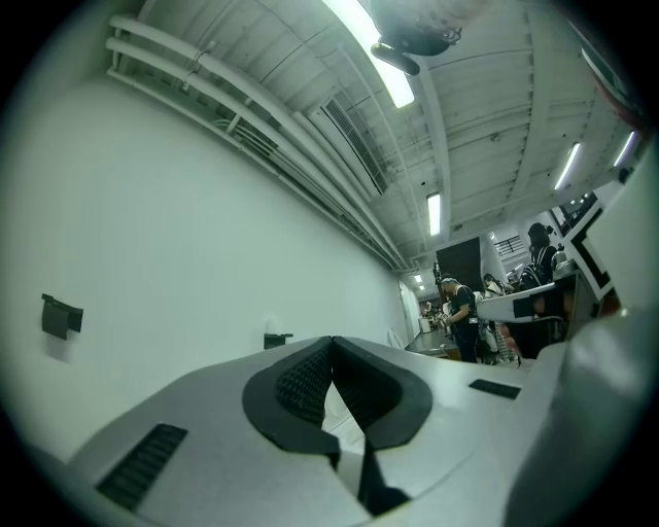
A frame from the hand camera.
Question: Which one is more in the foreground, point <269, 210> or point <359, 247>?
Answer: point <269, 210>

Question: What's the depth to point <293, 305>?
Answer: about 124 cm

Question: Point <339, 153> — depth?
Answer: about 144 cm

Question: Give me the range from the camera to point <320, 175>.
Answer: about 152 cm

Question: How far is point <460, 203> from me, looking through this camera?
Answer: about 238 cm

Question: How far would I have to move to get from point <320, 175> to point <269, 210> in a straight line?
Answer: about 67 cm

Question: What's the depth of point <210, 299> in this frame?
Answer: about 75 cm

